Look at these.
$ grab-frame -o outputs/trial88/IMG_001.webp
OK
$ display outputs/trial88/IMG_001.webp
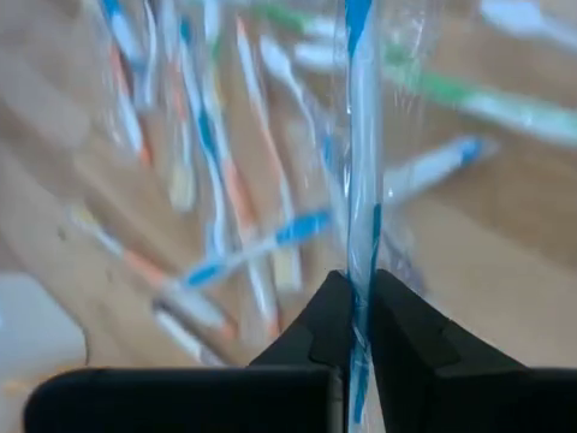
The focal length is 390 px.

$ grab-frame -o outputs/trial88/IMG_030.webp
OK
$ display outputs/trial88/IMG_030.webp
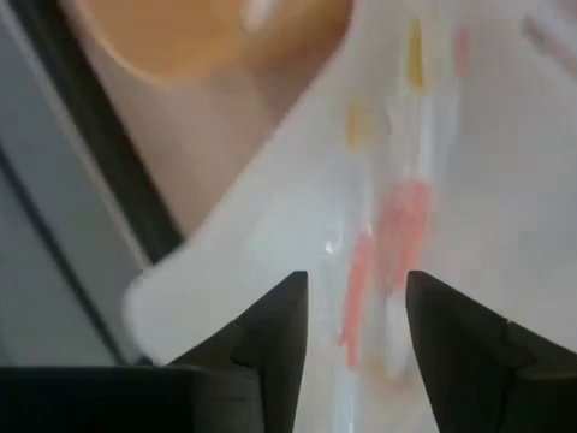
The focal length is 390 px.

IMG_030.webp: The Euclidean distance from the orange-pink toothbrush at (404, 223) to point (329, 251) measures 4.0 cm.
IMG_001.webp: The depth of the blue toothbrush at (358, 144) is 10.0 cm.
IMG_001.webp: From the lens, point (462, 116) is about 19.2 cm away.
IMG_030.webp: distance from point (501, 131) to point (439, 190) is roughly 3.9 cm
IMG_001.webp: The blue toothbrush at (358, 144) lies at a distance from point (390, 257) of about 11.9 cm.
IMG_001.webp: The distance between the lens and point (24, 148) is 40.8 cm.
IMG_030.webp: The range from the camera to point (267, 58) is 19.8 cm.
